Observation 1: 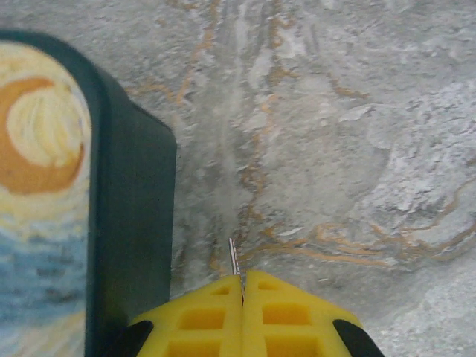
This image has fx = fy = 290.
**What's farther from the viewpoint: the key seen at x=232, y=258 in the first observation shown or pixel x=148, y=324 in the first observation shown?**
key seen at x=232, y=258 in the first observation shown

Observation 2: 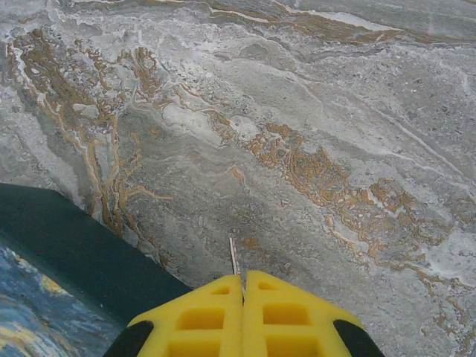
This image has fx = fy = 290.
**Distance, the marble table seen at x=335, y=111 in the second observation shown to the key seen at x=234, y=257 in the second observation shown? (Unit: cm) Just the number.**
10.2

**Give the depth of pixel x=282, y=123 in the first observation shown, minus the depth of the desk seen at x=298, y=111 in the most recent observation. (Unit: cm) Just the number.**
-4.6

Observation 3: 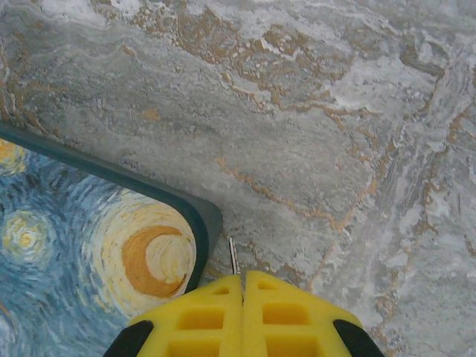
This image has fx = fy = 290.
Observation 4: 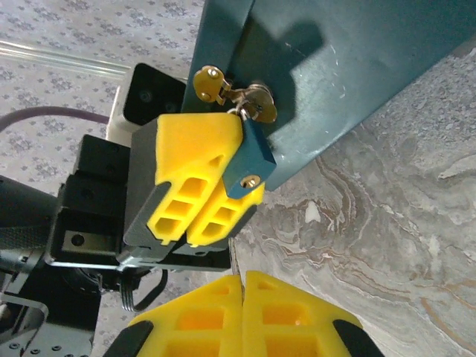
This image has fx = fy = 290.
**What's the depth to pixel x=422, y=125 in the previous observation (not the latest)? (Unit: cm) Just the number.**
15.4

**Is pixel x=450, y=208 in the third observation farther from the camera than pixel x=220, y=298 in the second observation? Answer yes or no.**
yes

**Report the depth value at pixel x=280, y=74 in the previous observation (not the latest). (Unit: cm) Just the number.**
15.8

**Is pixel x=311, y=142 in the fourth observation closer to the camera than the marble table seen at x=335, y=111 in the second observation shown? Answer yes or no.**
yes

